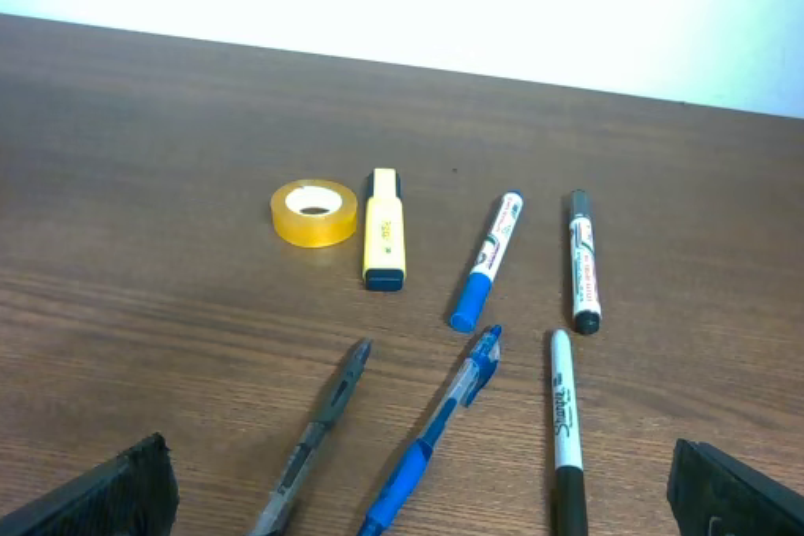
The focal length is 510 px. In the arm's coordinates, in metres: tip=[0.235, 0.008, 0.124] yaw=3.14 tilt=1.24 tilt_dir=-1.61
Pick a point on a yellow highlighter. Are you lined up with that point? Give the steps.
Yellow highlighter: at (385, 271)
Going straight down, the gripper lands: below the picture
Gap right in the picture ≈ -0.014 m
Gap up in the picture ≈ 0.182 m
Picture right, in the arm's axes = (cos(yaw), sin(yaw)) = (cos(3.14), sin(3.14)) = (-1.000, 0.002)
Picture up, in the arm's axes = (-sin(yaw), cos(yaw)) = (-0.002, -1.000)
Move = gap right × picture right + gap up × picture up = -0.014 × (-1.000, 0.002) + 0.182 × (-0.002, -1.000) = (0.014, -0.182) m
Goal = tip + move = (0.235, 0.008) + (0.014, -0.182) = (0.249, -0.174) m
Length of the move = √(0.014² + (-0.182)²) = 0.183 m
Lined up (within 0.02 m)? 0.183 ≥ 0.02, so no
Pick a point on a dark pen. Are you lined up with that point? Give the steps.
Dark pen: at (262, 535)
Going straight down, the gripper lands: below the picture
Gap right in the picture ≈ -0.053 m
Gap up in the picture ≈ 0.031 m
Picture right, in the arm's axes = (cos(yaw), sin(yaw)) = (cos(3.14), sin(3.14)) = (-1.000, 0.002)
Picture up, in the arm's axes = (-sin(yaw), cos(yaw)) = (-0.002, -1.000)
Move = gap right × picture right + gap up × picture up = -0.053 × (-1.000, 0.002) + 0.031 × (-0.002, -1.000) = (0.053, -0.031) m
Goal = tip + move = (0.235, 0.008) + (0.053, -0.031) = (0.288, -0.023) m
Length of the move = √(0.053² + (-0.031)²) = 0.061 m
Lined up (within 0.02 m)? 0.061 ≥ 0.02, so no
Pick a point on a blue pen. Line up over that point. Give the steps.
Blue pen: at (472, 377)
Going straight down, the gripper lands: below the picture
Gap right in the picture ≈ 0.035 m
Gap up in the picture ≈ 0.114 m
Picture right, in the arm's axes = (cos(yaw), sin(yaw)) = (cos(3.14), sin(3.14)) = (-1.000, 0.002)
Picture up, in the arm's axes = (-sin(yaw), cos(yaw)) = (-0.002, -1.000)
Move = gap right × picture right + gap up × picture up = 0.035 × (-1.000, 0.002) + 0.114 × (-0.002, -1.000) = (-0.035, -0.114) m
Goal = tip + move = (0.235, 0.008) + (-0.035, -0.114) = (0.200, -0.106) m
Length of the move = √((-0.035)² + (-0.114)²) = 0.119 m
Lined up before the move (within 0.02 m)? 0.119 ≥ 0.02, so no
